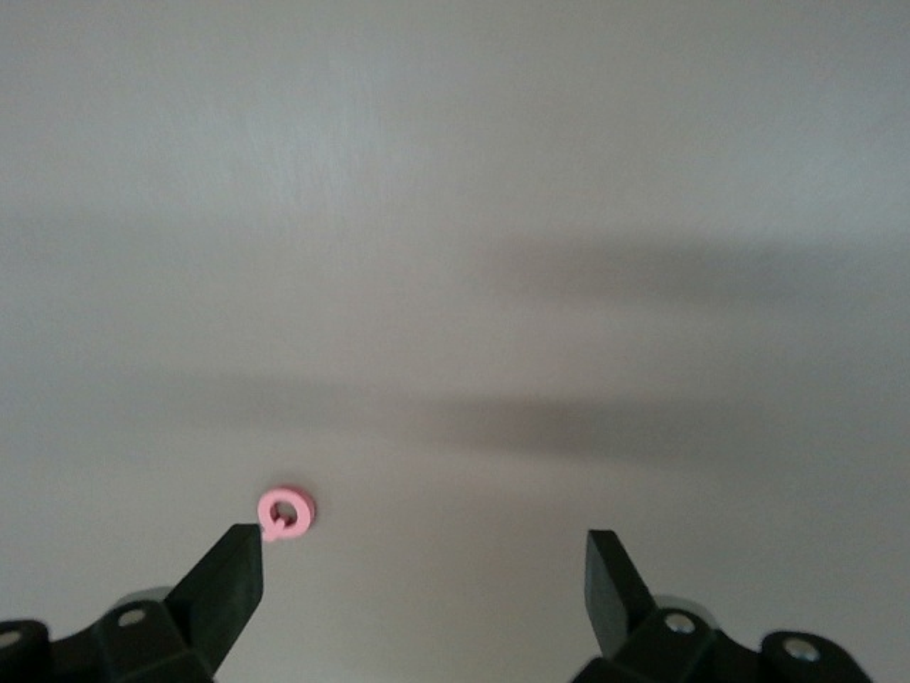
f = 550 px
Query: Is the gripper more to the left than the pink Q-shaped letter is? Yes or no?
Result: No
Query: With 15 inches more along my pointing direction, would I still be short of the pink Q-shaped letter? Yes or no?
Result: No
